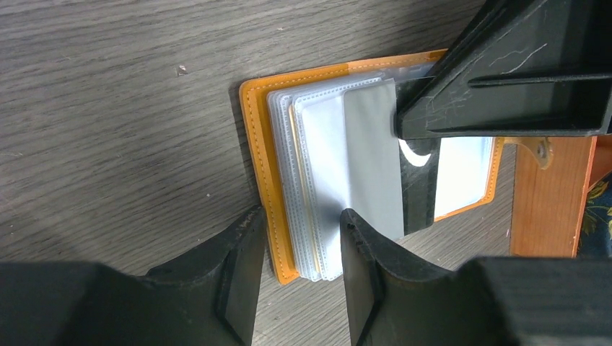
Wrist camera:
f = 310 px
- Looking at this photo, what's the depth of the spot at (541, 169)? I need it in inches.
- ~9.7 inches
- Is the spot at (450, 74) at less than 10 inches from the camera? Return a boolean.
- true
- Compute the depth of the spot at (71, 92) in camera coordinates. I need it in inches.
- ~4.1 inches
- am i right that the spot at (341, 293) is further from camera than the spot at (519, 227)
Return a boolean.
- false
